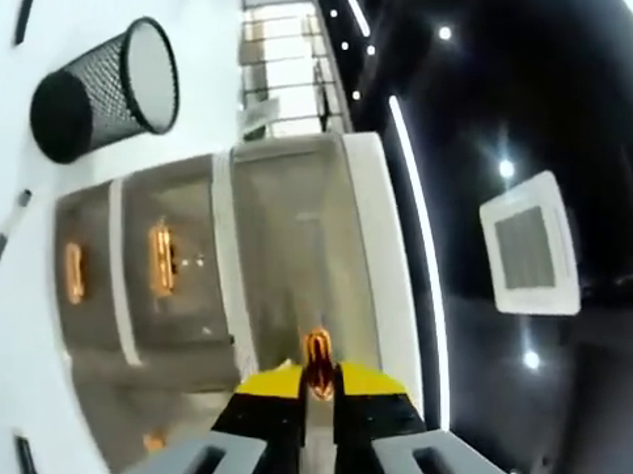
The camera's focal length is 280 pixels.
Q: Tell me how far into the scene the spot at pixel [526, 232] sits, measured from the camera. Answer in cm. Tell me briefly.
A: The camera is separated from the spot at pixel [526, 232] by 157.8 cm.
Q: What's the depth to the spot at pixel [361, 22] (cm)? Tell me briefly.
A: From the viewpoint of this photo, the spot at pixel [361, 22] is 363.0 cm away.
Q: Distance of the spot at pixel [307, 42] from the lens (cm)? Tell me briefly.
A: The estimated depth of the spot at pixel [307, 42] from the camera is 457.2 cm.
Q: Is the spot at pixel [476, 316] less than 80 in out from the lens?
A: no
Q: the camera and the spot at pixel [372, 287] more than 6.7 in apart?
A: no
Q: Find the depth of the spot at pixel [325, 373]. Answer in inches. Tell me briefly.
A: In this image, the depth of the spot at pixel [325, 373] is roughly 4.5 in.
